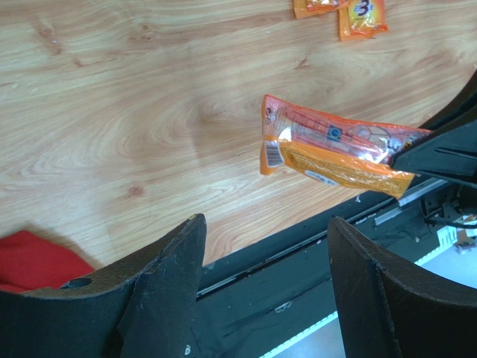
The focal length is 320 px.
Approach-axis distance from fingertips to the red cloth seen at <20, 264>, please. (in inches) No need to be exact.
Estimated 2 inches.
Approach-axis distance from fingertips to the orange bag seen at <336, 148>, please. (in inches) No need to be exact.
Estimated 5 inches.
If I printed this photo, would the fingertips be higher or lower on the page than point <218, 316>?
The fingertips are higher in the photo.
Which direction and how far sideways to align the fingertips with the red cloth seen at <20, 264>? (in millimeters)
My estimate is 233 millimeters to the left.
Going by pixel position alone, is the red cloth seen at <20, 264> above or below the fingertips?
The red cloth seen at <20, 264> appears below the fingertips in the 2D image.
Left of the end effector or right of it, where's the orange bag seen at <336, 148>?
I'd say right.
